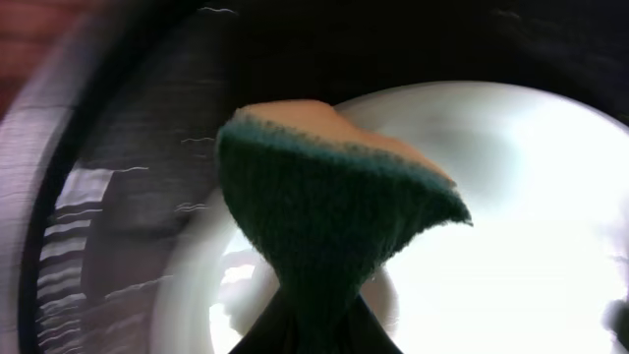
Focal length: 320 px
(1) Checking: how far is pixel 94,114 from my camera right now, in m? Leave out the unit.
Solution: 0.10
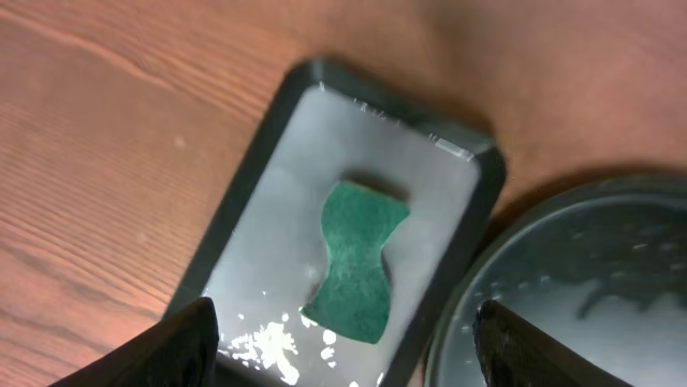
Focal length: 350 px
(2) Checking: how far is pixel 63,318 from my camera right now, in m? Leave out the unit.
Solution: 0.30
